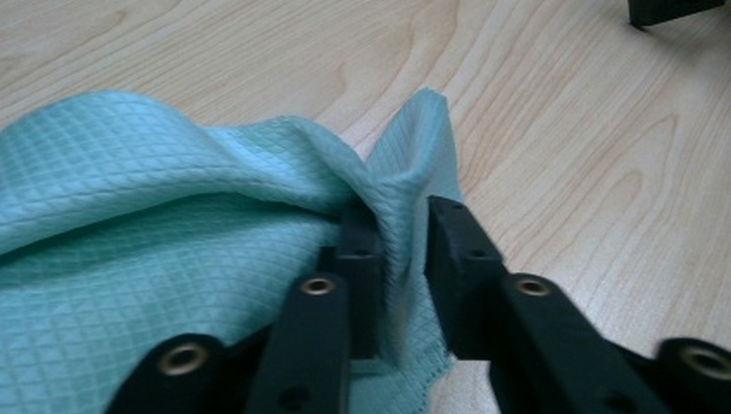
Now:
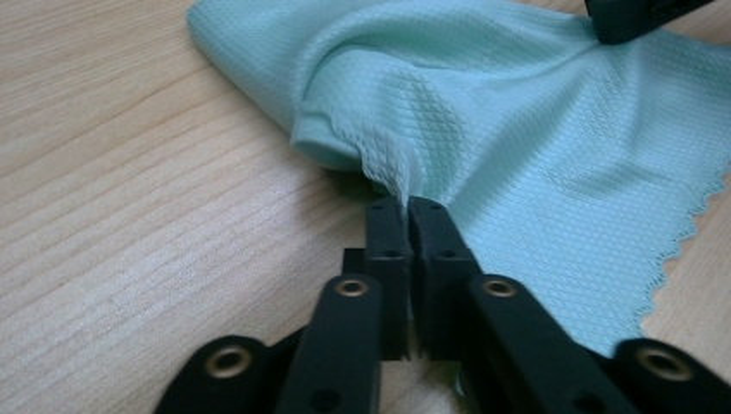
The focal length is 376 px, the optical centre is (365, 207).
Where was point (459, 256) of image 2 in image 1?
on the gripper
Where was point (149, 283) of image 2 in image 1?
out of view
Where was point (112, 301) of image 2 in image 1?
out of view
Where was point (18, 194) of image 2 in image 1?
out of view
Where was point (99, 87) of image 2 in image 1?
out of view
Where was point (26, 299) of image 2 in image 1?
out of view
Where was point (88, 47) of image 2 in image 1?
out of view
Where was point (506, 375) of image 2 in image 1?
on the gripper
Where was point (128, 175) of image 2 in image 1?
out of view
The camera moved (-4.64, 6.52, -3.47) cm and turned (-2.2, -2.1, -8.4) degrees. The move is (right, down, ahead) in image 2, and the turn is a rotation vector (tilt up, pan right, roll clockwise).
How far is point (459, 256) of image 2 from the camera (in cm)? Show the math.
Same point in image 1: it moves with the camera, so can't triangulate
Estimated depth ~ 7.7 cm
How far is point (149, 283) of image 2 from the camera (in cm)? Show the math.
Same point in image 1: out of view, so can't triangulate
Estimated depth ~ 11.1 cm
